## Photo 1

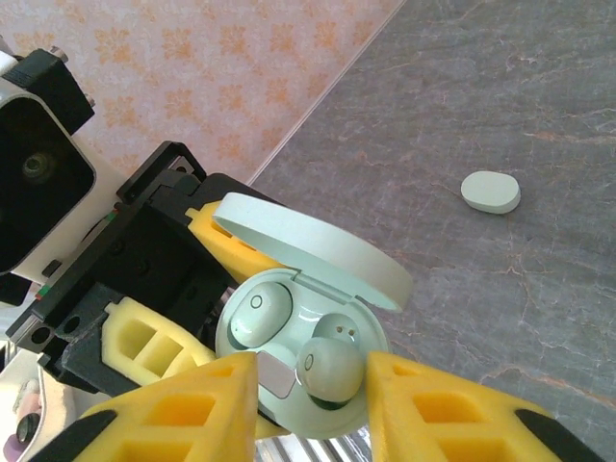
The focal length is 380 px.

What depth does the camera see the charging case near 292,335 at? Around 4.3 inches
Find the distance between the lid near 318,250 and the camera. Around 3.3 inches
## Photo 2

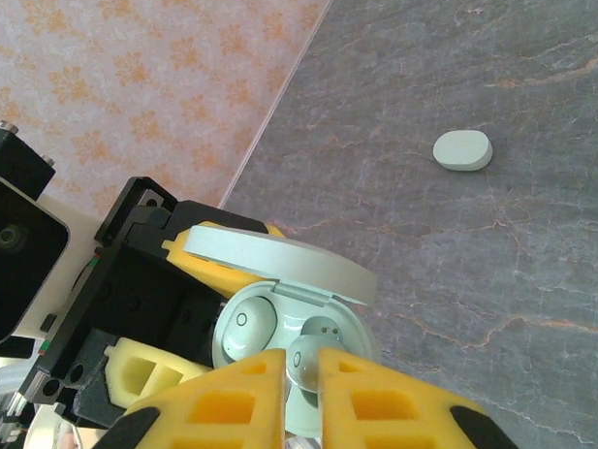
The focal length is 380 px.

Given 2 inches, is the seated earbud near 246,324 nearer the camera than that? No
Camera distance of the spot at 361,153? Around 20.6 inches
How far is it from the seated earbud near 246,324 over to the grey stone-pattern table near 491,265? Around 12.7 inches
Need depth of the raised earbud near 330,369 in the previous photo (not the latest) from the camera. Around 3.6 inches
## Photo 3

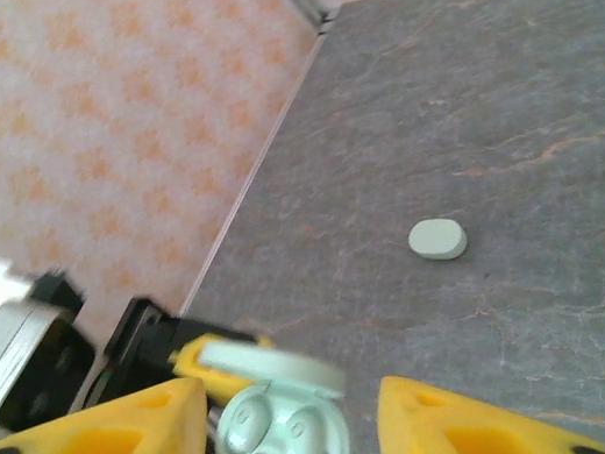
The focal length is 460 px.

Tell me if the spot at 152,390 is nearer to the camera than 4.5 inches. Yes
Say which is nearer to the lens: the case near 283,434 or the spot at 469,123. The case near 283,434
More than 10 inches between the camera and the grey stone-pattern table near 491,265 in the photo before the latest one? Yes
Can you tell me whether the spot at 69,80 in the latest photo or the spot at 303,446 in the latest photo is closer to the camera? The spot at 303,446 in the latest photo
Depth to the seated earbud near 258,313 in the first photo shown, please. Around 4.4 inches
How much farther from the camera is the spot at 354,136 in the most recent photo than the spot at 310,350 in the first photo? 22.7 inches
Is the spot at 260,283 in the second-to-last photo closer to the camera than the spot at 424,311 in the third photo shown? Yes
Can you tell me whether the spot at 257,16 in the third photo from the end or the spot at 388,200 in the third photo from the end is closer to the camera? The spot at 388,200 in the third photo from the end
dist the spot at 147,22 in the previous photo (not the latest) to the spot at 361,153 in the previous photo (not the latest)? Around 15.8 inches
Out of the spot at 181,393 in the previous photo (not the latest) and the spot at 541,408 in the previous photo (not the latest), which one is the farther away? The spot at 541,408 in the previous photo (not the latest)
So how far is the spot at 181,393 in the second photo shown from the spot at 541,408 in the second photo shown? Around 13.8 inches
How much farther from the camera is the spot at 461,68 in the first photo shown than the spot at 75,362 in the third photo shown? 14.2 inches
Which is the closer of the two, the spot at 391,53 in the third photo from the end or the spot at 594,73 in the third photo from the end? The spot at 594,73 in the third photo from the end
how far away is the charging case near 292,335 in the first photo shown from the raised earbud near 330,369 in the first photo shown Around 0.9 inches
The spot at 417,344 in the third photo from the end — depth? Around 15.5 inches
